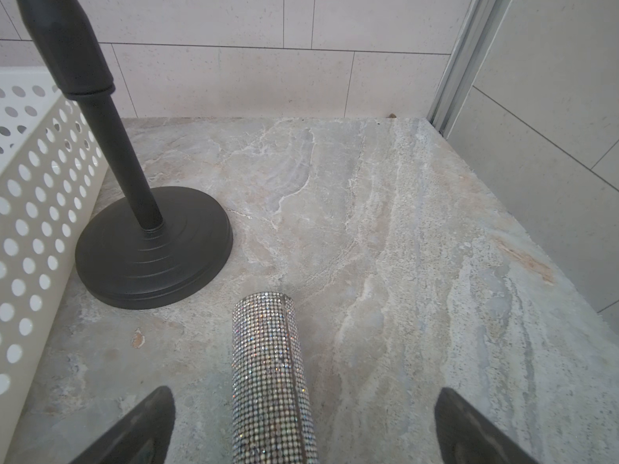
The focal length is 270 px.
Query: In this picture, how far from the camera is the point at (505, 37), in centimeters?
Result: 34.8 cm or so.
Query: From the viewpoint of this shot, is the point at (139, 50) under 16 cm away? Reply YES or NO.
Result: NO
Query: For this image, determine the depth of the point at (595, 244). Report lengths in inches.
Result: The camera is 10.2 in from the point at (595, 244).
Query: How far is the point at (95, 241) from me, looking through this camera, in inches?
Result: That's 7.8 in.
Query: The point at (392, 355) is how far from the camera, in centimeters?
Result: It's about 17.3 cm away.
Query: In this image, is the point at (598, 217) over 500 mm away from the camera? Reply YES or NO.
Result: NO
